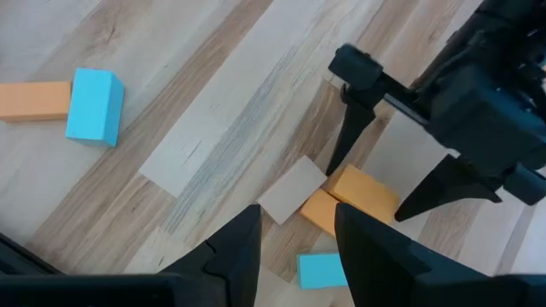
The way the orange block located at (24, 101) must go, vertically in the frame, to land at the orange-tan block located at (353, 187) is down.
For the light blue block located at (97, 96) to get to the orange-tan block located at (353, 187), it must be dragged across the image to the right.
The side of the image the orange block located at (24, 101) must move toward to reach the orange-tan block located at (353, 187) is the right.
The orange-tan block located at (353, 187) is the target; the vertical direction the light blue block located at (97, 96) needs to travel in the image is down.
